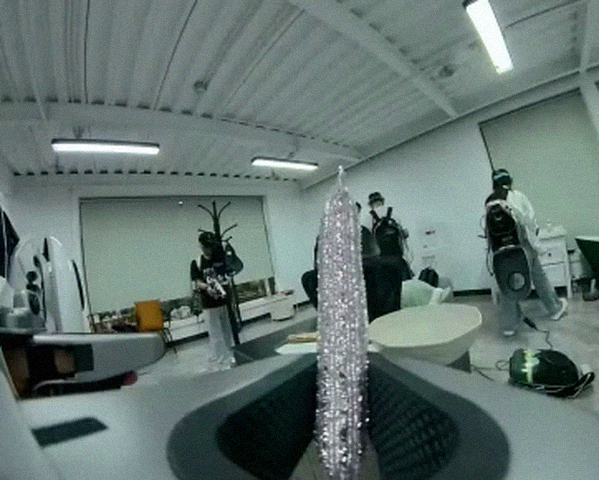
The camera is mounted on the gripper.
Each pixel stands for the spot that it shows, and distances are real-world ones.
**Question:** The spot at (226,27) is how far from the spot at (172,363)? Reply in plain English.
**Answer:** The spot at (172,363) and the spot at (226,27) are 12.2 feet apart.

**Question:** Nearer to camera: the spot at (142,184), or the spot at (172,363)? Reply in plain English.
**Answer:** Comparing the spot at (142,184) with the spot at (172,363), the nearer to the camera is the spot at (172,363).

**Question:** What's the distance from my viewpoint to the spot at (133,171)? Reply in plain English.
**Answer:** Seen from the camera, the spot at (133,171) lies at a depth of 12.5 feet.

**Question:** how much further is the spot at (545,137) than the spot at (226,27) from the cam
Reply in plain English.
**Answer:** With the spot at (226,27) set to zero depth, the spot at (545,137) sits at 2.0 feet.

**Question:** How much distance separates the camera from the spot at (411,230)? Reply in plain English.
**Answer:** Looking through the camera, the spot at (411,230) is about 12.9 feet away.

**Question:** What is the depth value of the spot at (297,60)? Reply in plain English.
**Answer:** The camera is separated from the spot at (297,60) by 6.8 feet.

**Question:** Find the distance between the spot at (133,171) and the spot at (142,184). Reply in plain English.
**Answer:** The 3D distance between the spot at (133,171) and the spot at (142,184) comes to 0.9 feet.

